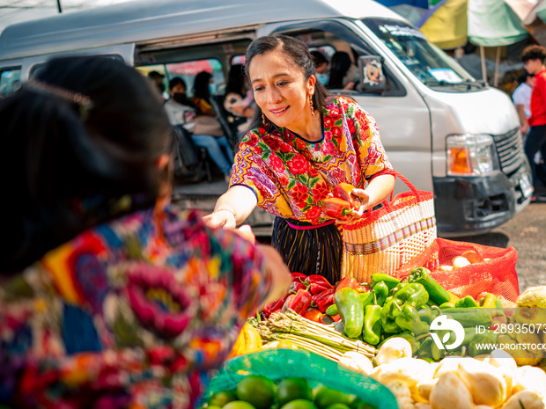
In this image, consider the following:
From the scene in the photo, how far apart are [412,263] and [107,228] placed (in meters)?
1.83

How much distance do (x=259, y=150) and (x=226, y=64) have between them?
482 cm

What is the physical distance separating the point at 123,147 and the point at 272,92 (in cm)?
155

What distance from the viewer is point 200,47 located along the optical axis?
654 centimetres

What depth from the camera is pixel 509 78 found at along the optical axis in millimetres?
11344

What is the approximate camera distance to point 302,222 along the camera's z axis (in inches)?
104

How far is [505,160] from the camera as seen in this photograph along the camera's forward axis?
5.18 m

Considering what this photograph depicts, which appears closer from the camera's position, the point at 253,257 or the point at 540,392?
the point at 253,257

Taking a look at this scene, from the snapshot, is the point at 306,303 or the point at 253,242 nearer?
the point at 253,242

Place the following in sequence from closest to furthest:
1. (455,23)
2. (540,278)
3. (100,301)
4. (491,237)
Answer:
(100,301) → (540,278) → (491,237) → (455,23)

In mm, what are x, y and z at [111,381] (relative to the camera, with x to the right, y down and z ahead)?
(-266, 291, 823)

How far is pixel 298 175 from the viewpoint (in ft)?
8.06

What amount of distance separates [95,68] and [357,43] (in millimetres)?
4406

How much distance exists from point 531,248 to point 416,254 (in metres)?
3.77

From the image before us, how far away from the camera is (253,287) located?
3.41ft

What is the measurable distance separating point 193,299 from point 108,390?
20 centimetres

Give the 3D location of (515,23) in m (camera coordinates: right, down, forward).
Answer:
(5.19, -3.88, 10.69)

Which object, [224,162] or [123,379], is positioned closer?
[123,379]

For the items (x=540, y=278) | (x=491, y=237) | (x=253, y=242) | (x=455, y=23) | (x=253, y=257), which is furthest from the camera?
(x=455, y=23)

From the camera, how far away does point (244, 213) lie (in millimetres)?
2143

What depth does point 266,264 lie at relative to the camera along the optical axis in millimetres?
1079

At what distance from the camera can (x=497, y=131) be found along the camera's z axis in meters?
5.08

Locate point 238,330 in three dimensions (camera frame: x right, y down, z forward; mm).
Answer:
(-71, 256, 1016)
